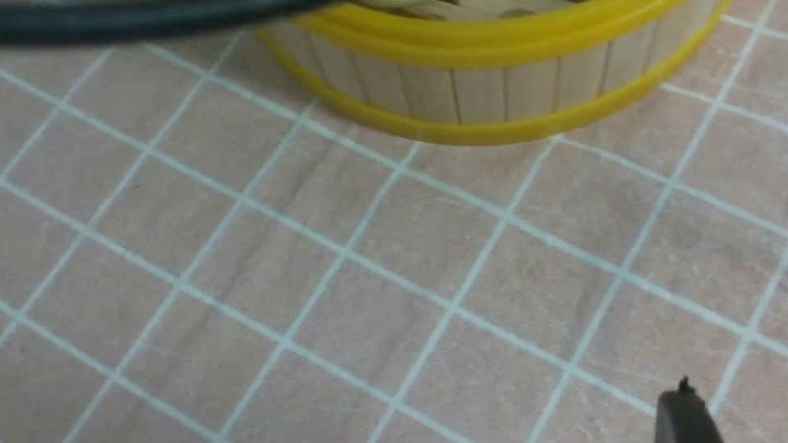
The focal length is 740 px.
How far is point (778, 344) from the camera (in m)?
0.255
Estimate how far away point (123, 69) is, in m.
0.319
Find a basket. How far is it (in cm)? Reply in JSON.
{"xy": [539, 45], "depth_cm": 23.7}
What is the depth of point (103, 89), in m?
0.317
